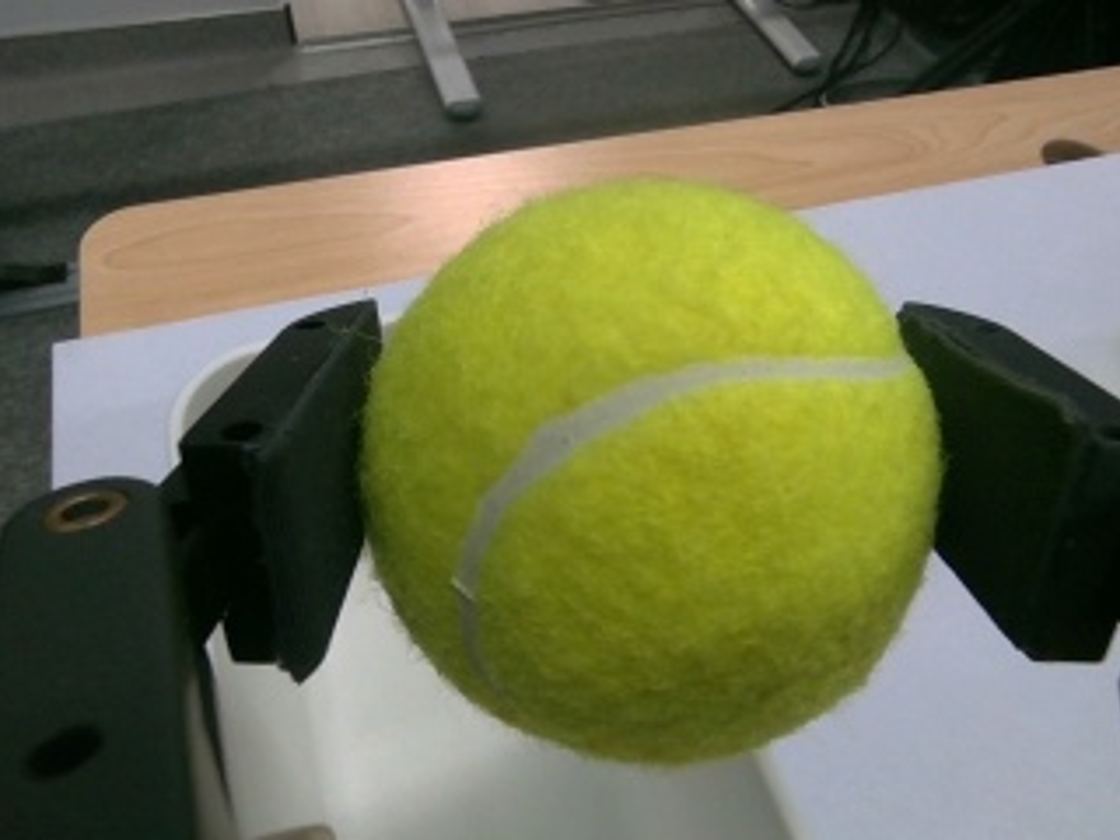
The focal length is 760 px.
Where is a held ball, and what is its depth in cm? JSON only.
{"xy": [652, 467], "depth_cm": 7.3}
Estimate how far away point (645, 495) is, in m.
0.073
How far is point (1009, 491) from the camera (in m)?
0.085
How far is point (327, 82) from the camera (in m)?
1.517
